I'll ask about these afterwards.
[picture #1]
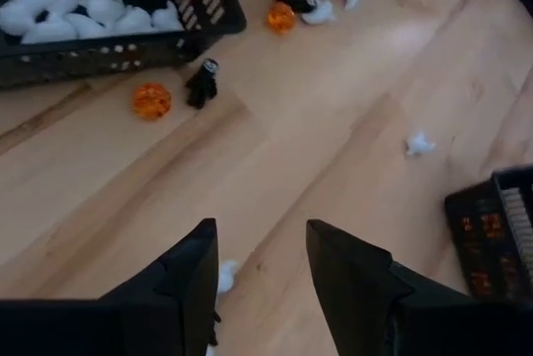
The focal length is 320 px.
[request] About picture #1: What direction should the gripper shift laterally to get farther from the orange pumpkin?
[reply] Right.
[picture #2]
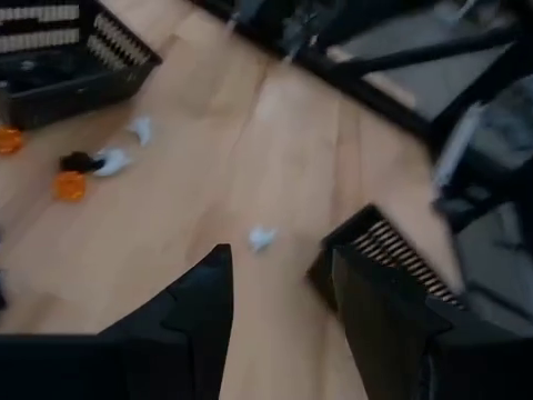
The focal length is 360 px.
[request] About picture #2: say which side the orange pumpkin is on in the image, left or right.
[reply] Left.
